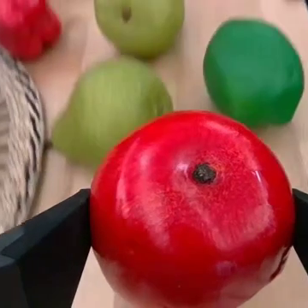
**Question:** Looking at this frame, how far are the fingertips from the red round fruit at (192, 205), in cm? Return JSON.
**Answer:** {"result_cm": 3.1}

